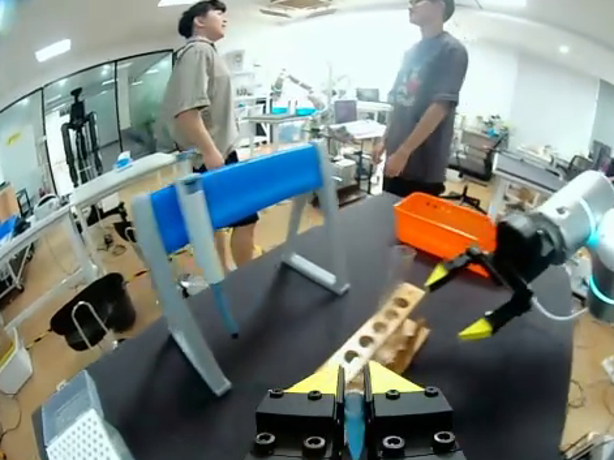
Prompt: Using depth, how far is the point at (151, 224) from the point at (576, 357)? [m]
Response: 2.042

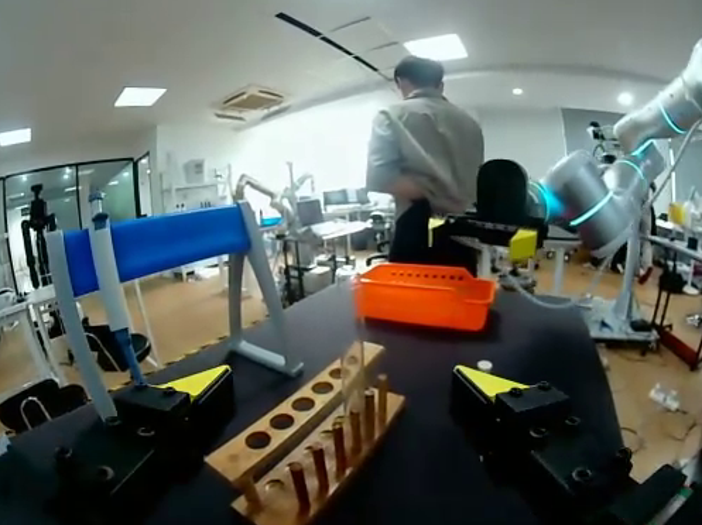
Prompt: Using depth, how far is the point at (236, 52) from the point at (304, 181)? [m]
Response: 1.779

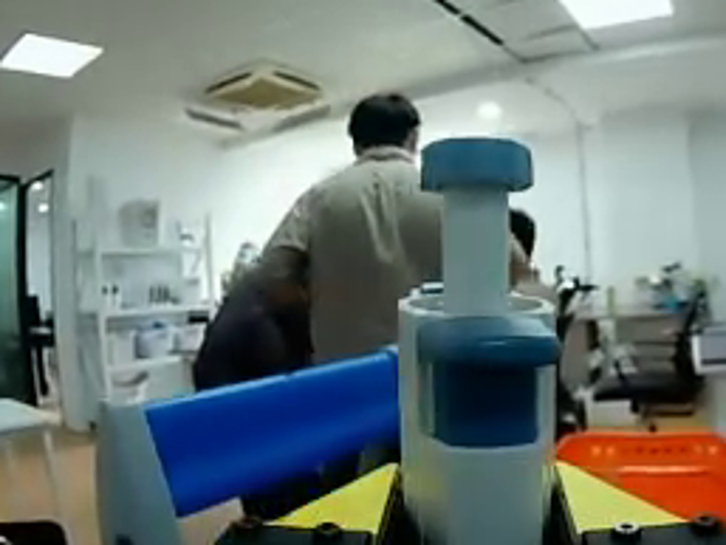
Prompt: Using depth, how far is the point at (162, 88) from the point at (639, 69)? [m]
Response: 3.568

